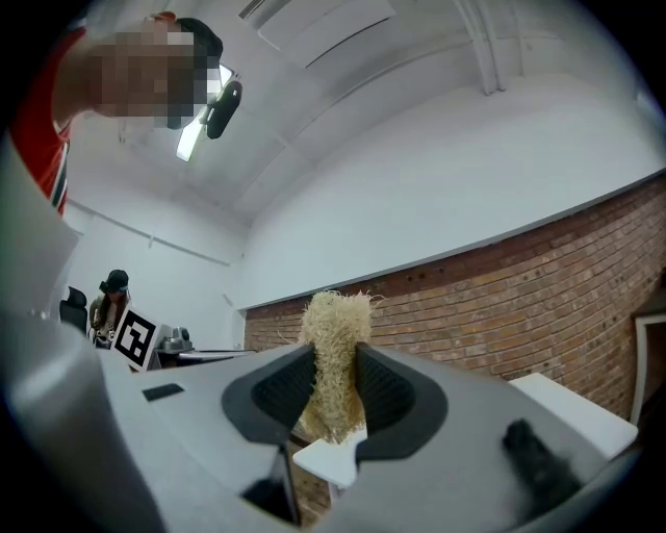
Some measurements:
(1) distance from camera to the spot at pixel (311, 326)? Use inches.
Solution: Approximately 4.3 in.
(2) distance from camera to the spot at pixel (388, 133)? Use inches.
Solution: Approximately 50.7 in.
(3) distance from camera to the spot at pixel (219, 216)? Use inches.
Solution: Approximately 94.7 in.
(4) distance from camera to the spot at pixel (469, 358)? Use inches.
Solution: Approximately 23.7 in.
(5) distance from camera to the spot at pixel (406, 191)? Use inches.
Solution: Approximately 39.2 in.
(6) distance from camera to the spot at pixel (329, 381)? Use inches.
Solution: Approximately 3.9 in.
